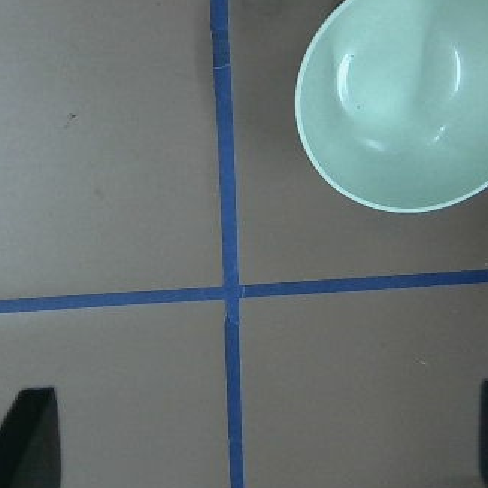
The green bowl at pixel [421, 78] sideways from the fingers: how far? Compared with the fingertips, the green bowl at pixel [421, 78] sits off to the side by 4.4 inches right.
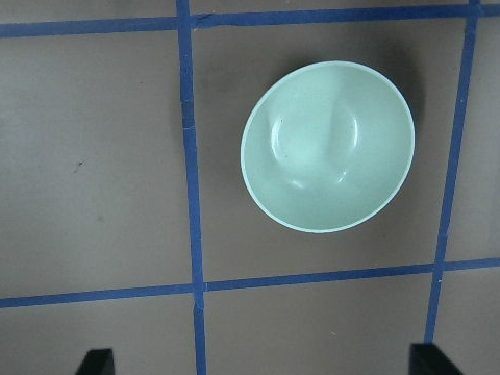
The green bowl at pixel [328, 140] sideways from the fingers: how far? Compared with the fingertips, the green bowl at pixel [328, 140] sits off to the side by 3.0 inches right.
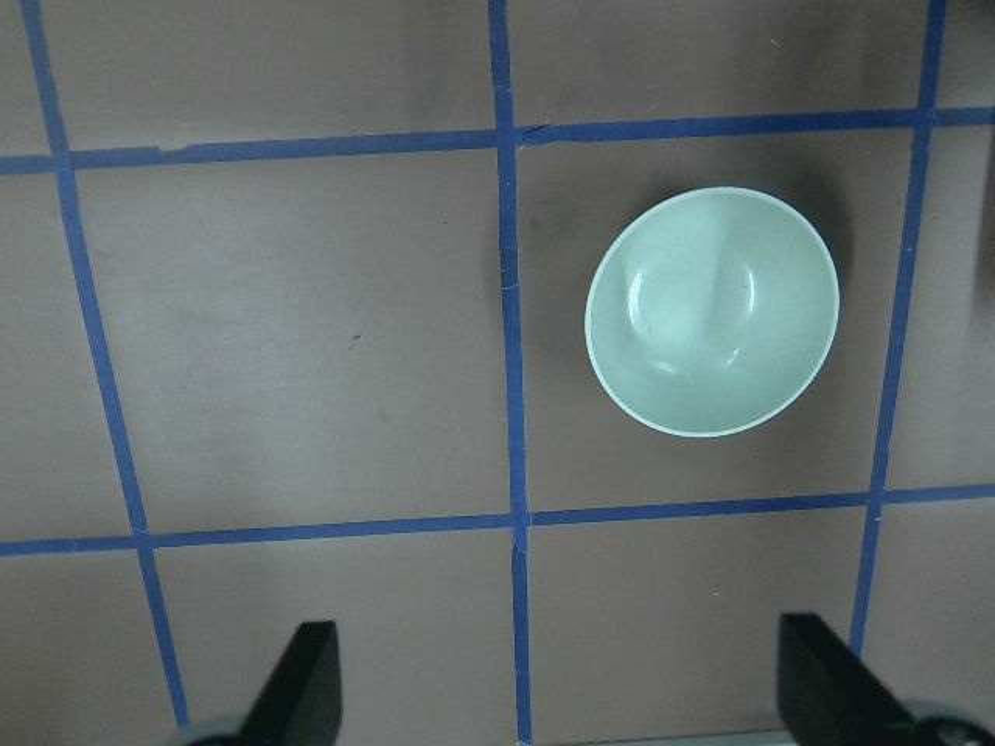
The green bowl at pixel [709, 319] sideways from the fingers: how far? Compared with the fingertips, the green bowl at pixel [709, 319] sits off to the side by 4.4 inches right.
